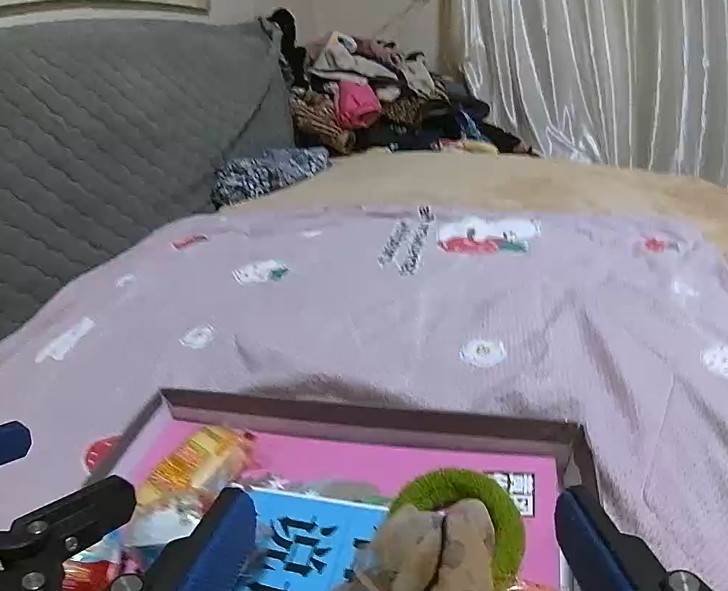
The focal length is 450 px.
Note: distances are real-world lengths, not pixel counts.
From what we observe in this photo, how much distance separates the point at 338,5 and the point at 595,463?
2705 mm

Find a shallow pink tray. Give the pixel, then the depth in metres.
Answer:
(369,412), 0.277 metres

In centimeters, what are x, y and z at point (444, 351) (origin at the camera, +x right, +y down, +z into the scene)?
(6.5, 4.5, 35.5)

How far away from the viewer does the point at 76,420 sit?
335 mm

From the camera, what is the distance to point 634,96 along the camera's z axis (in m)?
1.90

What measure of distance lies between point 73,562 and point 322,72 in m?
1.83

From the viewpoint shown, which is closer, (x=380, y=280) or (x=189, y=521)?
(x=189, y=521)

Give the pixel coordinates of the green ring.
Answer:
[486,496]

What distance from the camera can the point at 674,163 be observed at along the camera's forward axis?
197.8 cm

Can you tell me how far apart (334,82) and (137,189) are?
1.03 metres

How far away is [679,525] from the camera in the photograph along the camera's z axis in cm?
17.9

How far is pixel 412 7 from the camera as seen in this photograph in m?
2.14

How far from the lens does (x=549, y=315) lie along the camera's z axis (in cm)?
38.4

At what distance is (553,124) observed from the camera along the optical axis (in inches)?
80.41

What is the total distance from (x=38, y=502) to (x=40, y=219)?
610mm

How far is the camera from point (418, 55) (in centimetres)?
209.1

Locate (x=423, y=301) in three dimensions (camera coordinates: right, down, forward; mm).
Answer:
(58, 5, 434)

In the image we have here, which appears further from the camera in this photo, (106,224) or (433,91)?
(433,91)

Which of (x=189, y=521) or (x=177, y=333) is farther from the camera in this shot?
(x=177, y=333)
